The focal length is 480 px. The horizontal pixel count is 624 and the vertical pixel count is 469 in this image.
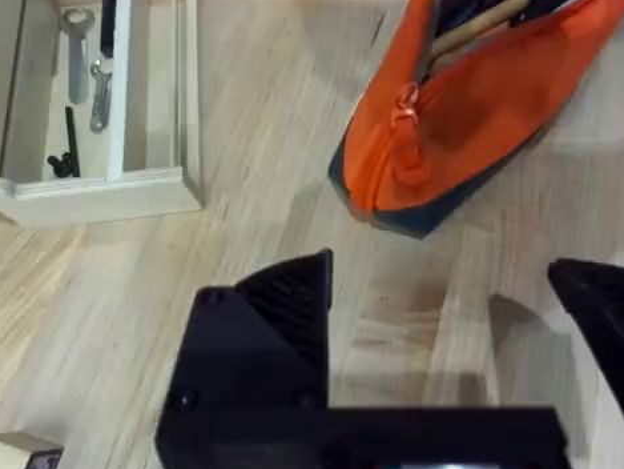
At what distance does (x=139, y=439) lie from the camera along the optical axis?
271 millimetres

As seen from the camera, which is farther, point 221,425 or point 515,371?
point 515,371

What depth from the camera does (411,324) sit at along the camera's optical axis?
28.0 centimetres

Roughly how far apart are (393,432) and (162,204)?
0.241 meters

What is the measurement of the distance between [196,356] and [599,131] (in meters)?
0.304

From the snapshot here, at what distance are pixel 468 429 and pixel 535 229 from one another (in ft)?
0.756

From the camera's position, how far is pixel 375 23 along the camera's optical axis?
14.07 inches

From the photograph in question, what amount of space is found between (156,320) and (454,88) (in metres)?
0.211

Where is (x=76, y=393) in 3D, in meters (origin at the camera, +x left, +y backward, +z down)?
(0.134, -0.282, 0.091)

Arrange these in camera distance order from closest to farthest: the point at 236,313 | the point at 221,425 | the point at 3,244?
the point at 221,425 → the point at 236,313 → the point at 3,244

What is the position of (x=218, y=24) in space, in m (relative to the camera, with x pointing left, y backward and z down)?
(0.069, -0.368, -0.156)

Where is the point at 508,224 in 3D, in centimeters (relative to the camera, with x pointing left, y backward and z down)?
(-12.3, -29.6, -0.6)

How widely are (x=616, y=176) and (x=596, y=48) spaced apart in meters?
0.085

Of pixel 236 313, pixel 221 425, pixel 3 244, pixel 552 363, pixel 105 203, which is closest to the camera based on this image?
pixel 221 425

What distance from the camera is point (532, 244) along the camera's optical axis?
29.1cm

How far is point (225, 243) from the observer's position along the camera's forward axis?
307 millimetres

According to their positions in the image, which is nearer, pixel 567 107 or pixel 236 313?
pixel 236 313

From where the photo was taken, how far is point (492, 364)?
0.269 metres

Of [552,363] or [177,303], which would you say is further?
[177,303]

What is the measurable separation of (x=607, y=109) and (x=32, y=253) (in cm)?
38.7

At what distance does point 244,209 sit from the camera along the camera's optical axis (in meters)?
0.314

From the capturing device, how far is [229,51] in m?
0.358

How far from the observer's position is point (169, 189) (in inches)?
11.24
